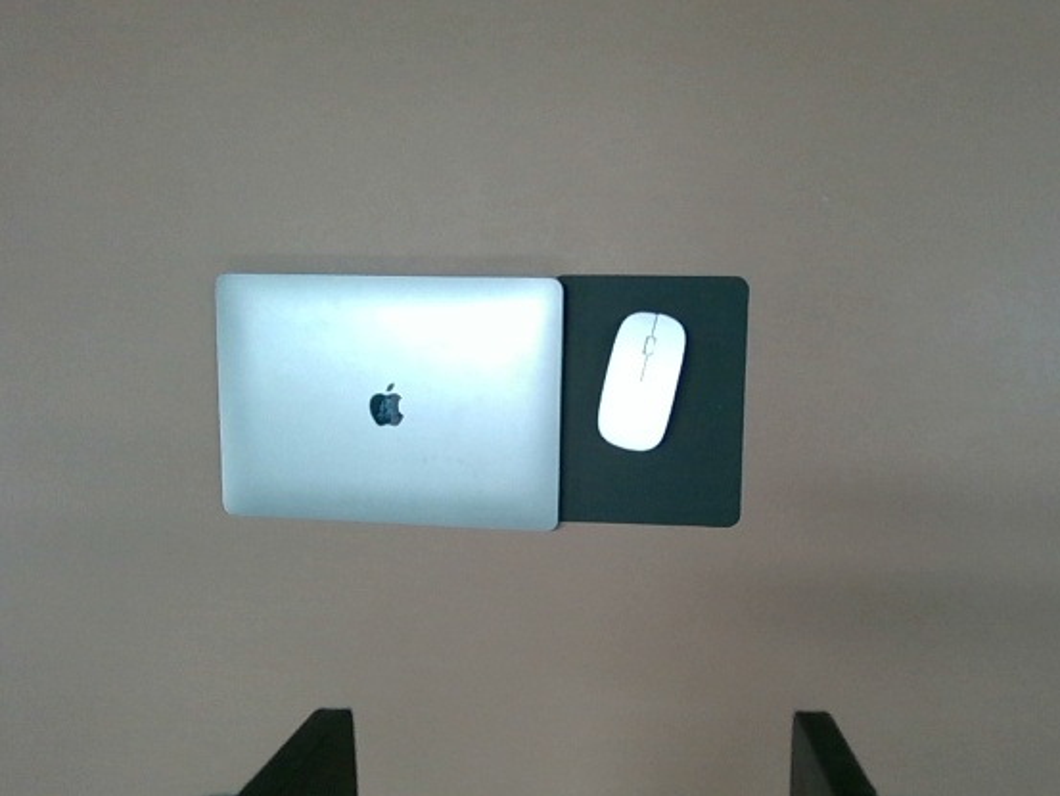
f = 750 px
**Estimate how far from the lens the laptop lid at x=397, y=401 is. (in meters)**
Relative to the camera, the laptop lid at x=397, y=401 sits at a depth of 0.634 meters.

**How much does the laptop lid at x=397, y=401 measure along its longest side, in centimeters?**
At its longest, the laptop lid at x=397, y=401 measures roughly 30.3 centimeters.

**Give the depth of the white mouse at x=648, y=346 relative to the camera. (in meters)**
Measured from the camera, the white mouse at x=648, y=346 is 0.611 meters away.

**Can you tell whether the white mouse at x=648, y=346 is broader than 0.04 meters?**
Yep

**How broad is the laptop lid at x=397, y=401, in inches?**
The laptop lid at x=397, y=401 has a width of 8.2 inches.

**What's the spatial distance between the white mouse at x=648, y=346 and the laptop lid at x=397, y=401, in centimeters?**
The actual distance between the white mouse at x=648, y=346 and the laptop lid at x=397, y=401 is close to 21.9 centimeters.

